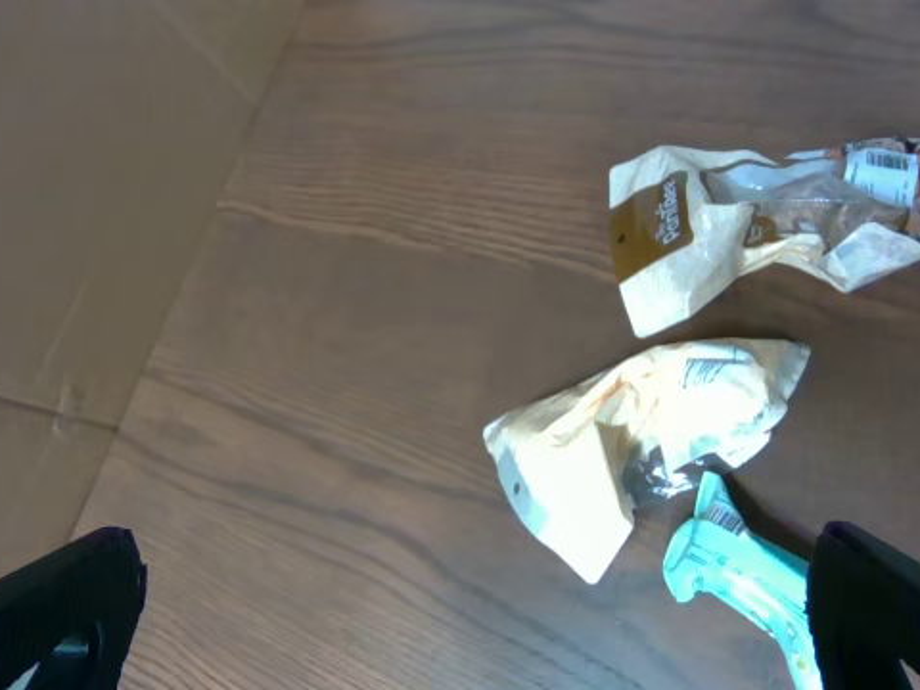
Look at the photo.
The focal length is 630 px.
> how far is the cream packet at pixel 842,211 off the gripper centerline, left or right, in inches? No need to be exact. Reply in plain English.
The left/right gap between the gripper fingers and the cream packet at pixel 842,211 measures 10 inches to the right.
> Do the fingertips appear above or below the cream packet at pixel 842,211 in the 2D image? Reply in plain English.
The fingertips appear below the cream packet at pixel 842,211 in the 2D image.
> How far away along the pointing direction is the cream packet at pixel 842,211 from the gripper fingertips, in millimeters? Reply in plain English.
Moving straight along its axis, the tool tip reaches the level of the cream packet at pixel 842,211 after 303 millimeters.
